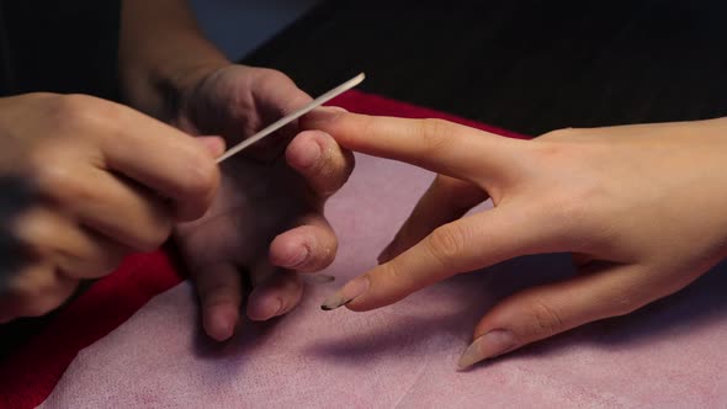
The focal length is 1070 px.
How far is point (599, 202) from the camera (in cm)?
46.3
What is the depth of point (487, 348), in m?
0.48
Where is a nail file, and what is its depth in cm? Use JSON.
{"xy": [293, 116], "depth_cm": 44.8}
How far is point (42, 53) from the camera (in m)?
0.59
